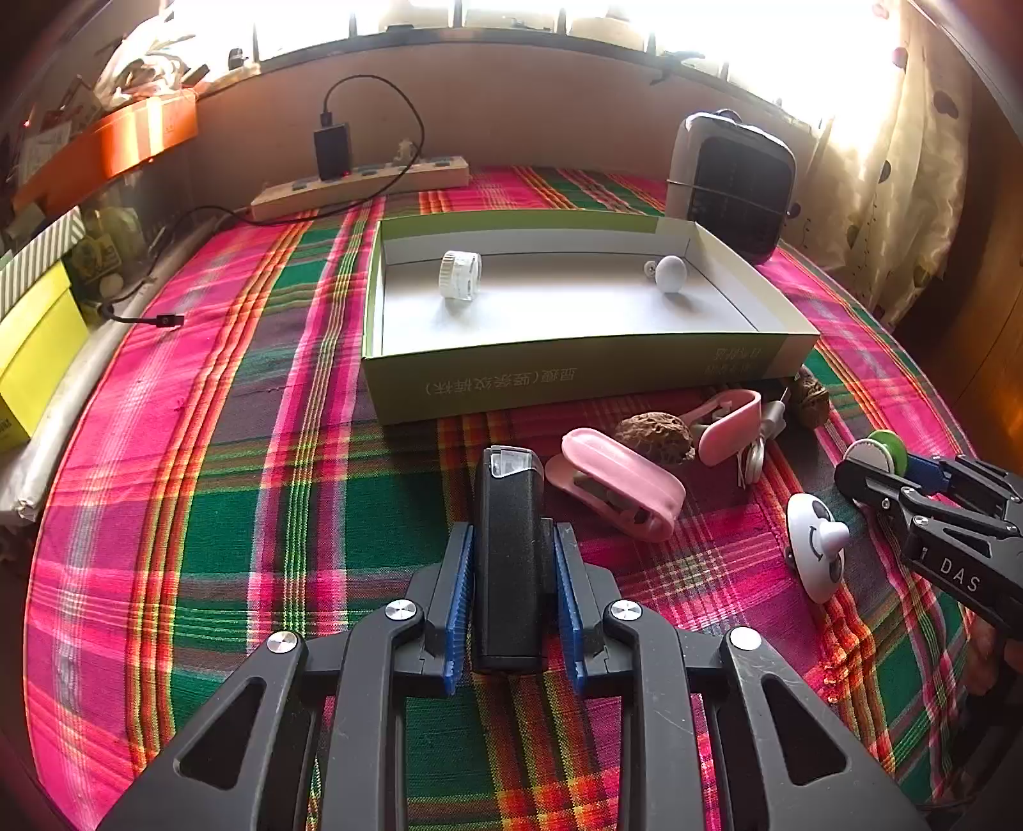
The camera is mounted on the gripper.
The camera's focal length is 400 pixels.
Prompt: The camera defines the axes x forward, y right, z down. What's the position of the pink plastic clip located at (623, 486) relative to it in mm?
Response: 118, 35, 16

